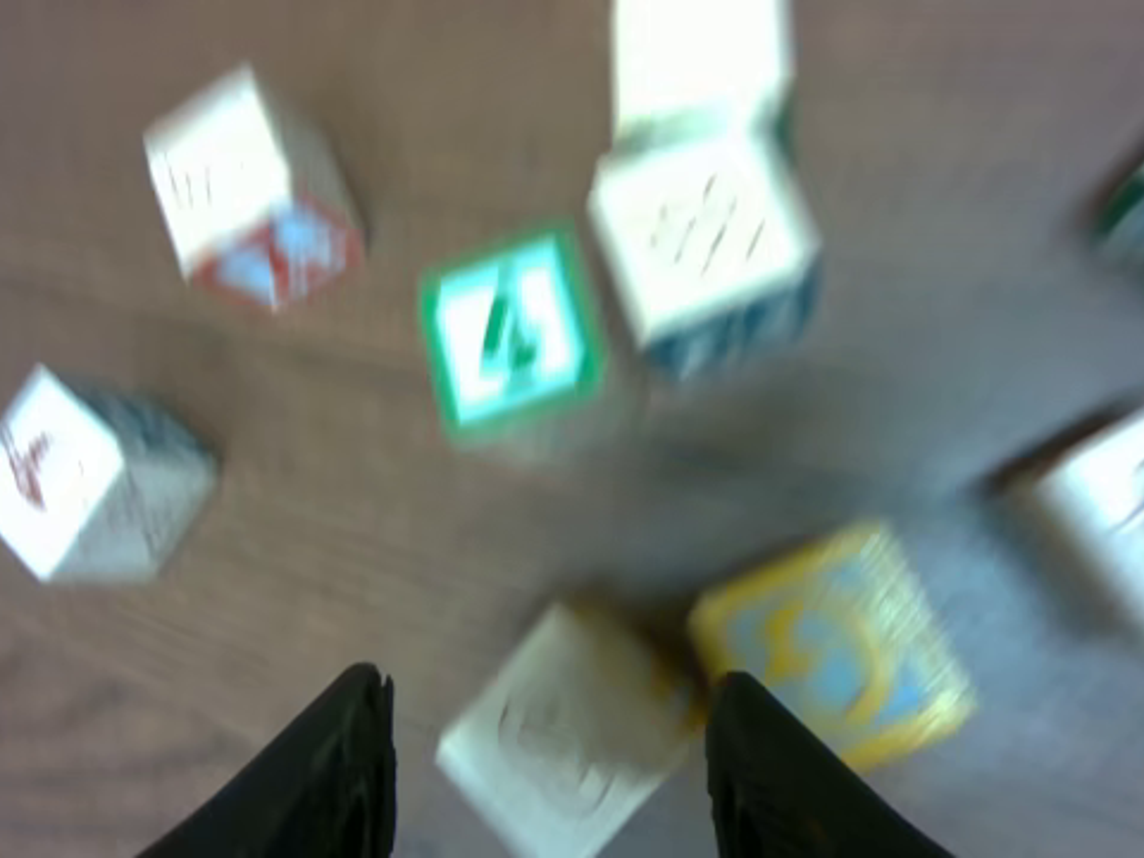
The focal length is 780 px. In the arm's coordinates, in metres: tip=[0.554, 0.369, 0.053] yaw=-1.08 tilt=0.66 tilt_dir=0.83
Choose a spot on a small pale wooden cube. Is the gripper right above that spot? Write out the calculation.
Small pale wooden cube: pixel (566, 742)
Spot straight below the gripper: (606, 683)
Gap right in the picture: about -0.006 m
Gap up in the picture: about -0.008 m
Picture right, in the arm's axes = (cos(yaw), sin(yaw)) = (cos(-1.08), sin(-1.08)) = (0.471, -0.882)
Picture up, in the arm's axes = (-sin(yaw), cos(yaw)) = (0.882, 0.471)
Move = gap right * picture right + gap up * picture up = -0.006 * (0.471, -0.882) + (-0.008) * (0.882, 0.471) = (-0.010, 0.002) m
Goal = tip + move = (0.554, 0.369) + (-0.010, 0.002) = (0.544, 0.371) m
Length of the move = sqrt((-0.010)^2 + 0.002^2) = 0.010 m
Lined up (within 0.02 m)? 0.010 < 0.02, so yes
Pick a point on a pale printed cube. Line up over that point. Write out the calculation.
Pale printed cube: pixel (699, 210)
Spot straight below the gripper: (606, 683)
Gap right in the picture: about 0.016 m
Gap up in the picture: about 0.074 m
Picture right, in the arm's axes = (cos(yaw), sin(yaw)) = (cos(-1.08), sin(-1.08)) = (0.471, -0.882)
Picture up, in the arm's axes = (-sin(yaw), cos(yaw)) = (0.882, 0.471)
Move = gap right * picture right + gap up * picture up = 0.016 * (0.471, -0.882) + 0.074 * (0.882, 0.471) = (0.073, 0.021) m
Goal = tip + move = (0.554, 0.369) + (0.073, 0.021) = (0.627, 0.390) m
Length of the move = sqrt(0.073^2 + 0.021^2) = 0.076 m
Lined up before moving (within 0.02 m)? 0.076 >= 0.02, so no
